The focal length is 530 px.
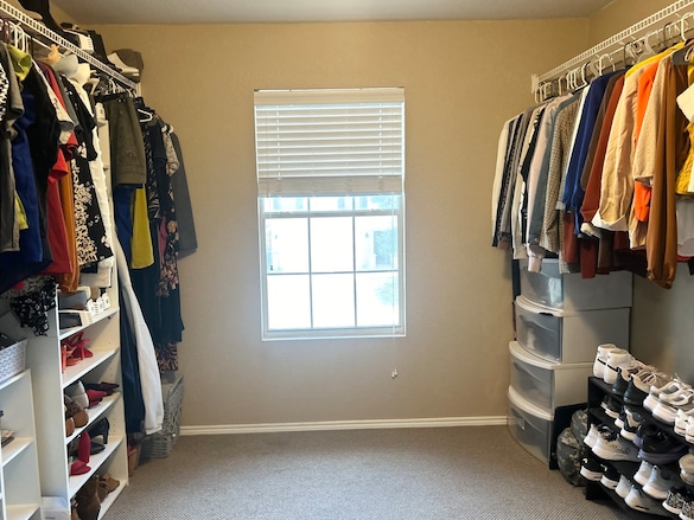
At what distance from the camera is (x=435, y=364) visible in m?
3.08

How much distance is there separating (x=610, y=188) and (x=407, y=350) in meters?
1.59

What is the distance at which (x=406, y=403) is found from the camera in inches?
122

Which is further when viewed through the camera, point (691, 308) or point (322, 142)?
point (322, 142)

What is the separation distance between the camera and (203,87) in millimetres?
2838

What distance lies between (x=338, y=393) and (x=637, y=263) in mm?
1741

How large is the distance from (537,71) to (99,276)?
2448mm

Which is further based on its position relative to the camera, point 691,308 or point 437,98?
point 437,98

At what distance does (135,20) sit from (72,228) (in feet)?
5.34

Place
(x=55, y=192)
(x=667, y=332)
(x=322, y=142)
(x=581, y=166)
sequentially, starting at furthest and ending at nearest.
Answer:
(x=322, y=142) > (x=667, y=332) > (x=581, y=166) > (x=55, y=192)

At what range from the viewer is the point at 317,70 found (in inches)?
113

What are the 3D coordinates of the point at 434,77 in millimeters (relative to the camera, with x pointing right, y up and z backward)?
(479, 999, -2897)

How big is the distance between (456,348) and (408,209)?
858 millimetres

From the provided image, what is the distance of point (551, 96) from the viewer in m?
2.86

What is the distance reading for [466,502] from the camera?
2314 millimetres

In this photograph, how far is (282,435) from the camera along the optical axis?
3000mm

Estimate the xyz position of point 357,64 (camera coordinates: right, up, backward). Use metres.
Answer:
(0.06, 1.06, -2.87)

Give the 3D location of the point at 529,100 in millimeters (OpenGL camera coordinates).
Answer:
(1003, 880, -2924)

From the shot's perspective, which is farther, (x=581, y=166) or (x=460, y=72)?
(x=460, y=72)

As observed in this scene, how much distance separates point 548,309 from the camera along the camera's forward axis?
2.60 metres

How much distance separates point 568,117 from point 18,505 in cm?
252

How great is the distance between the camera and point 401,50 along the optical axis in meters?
2.88

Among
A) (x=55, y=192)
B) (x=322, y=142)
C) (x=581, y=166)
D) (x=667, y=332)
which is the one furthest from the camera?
(x=322, y=142)
